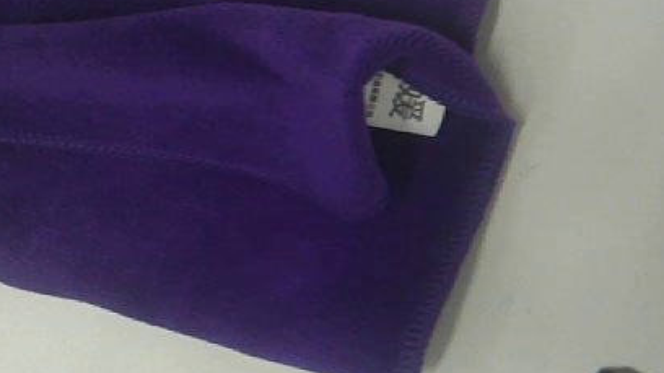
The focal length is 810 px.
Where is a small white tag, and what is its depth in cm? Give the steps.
Position in the image: (402, 105)
Endpoints: (363, 94), (442, 120)
Span in pixels = sqrt((442 - 363)^2 + (120 - 94)^2) = 83 px
True span ≈ 2.6 cm
Depth = focal length * true span / span in pixels = 810 * 2.6 / 83 = 25.4 cm
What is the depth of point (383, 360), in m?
0.26
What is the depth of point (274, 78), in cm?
24.9
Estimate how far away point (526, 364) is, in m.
0.25
